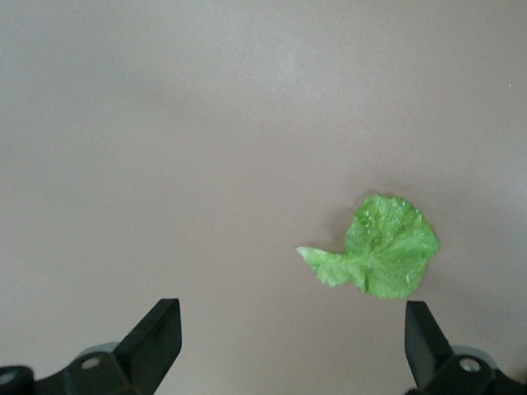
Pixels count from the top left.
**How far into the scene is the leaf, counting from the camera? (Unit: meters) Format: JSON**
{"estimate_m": 0.460}

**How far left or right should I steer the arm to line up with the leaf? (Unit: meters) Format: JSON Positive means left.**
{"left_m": -0.099}

